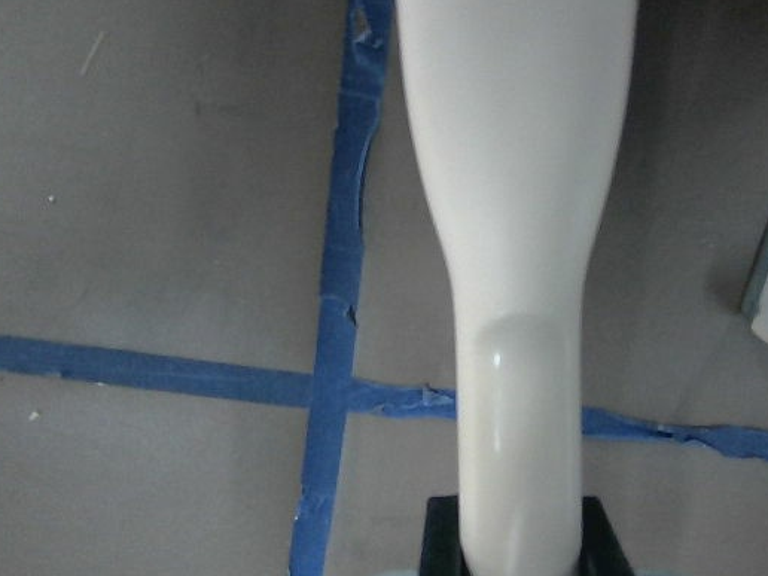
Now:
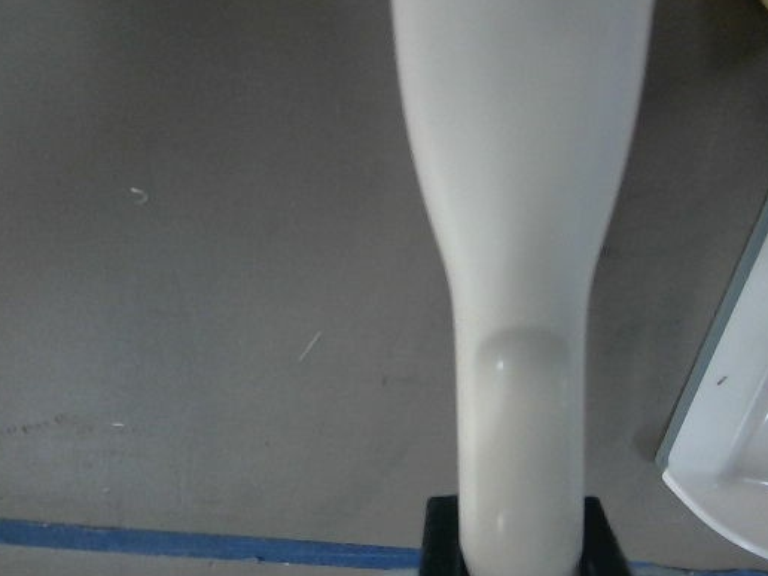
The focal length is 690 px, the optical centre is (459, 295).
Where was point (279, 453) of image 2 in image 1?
[72, 218]
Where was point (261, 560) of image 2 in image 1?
[68, 380]
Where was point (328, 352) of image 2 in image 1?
[120, 65]
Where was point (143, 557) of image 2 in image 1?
out of view
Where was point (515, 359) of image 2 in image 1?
moved
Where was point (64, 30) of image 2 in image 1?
out of view
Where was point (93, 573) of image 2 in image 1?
out of view
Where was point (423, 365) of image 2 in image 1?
[251, 88]
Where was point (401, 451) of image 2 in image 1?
[235, 221]
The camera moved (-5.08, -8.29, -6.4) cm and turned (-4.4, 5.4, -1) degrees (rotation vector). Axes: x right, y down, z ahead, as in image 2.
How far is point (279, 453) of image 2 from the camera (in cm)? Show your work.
Same point in image 1: (72, 218)
Lens distortion: small
Corrected for the turn = (72, 218) rotated by (4.4, -5.4, 1) degrees = (-22, 149)
Parallax in y = 149 − 453 = -304 px
Pixels from centre = 149 − 295 = -146 px
Depth = (focal length × move down − pixels from centre × move ahead) ÷ parallax = (690 × (-8.29) − (-146) × (-6.4)) ÷ (-304) = (-5720.1 − 934.4) ÷ (-304) = -6654.5 ÷ (-304) = 21.9 cm
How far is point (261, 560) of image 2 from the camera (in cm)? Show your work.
Same point in image 1: (68, 380)
Lens distortion: small
Corrected for the turn = (68, 380) rotated by (4.4, -5.4, 1) degrees = (-21, 322)
Parallax in x = -21 − 261 = -282 px
Pixels from centre = -21 − 459 = -480 px
Depth = (focal length × move right − pixels from centre × move ahead) ÷ parallax = (690 × (-5.08) − (-480) × (-6.4)) ÷ (-282) = (-3505.2 − 3072) ÷ (-282) = -6577.2 ÷ (-282) = 23.3 cm
